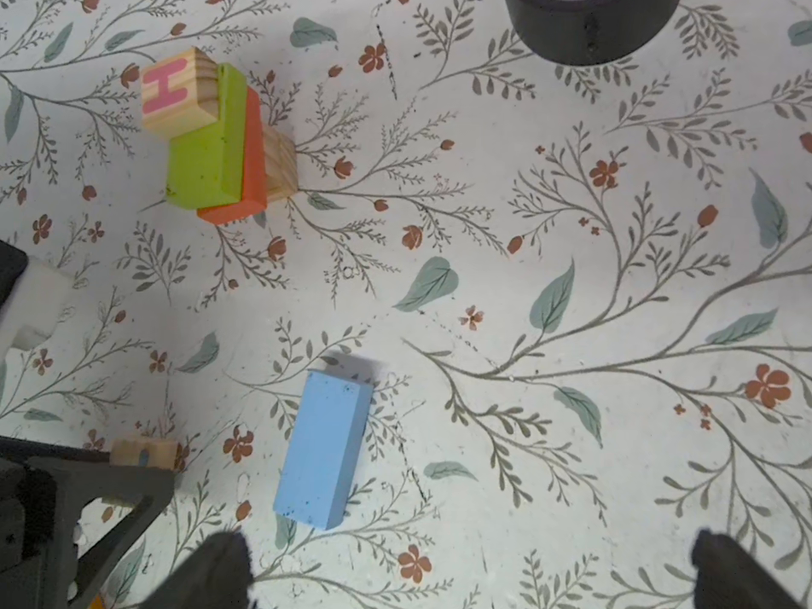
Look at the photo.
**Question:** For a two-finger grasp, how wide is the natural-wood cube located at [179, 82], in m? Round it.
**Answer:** 0.03 m or so.

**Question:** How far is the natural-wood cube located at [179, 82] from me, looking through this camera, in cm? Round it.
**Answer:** Roughly 25 cm from the viewpoint.

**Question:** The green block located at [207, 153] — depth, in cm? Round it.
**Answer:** The camera is 26 cm from the green block located at [207, 153].

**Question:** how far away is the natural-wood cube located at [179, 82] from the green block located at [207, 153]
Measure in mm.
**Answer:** I get 31 mm.

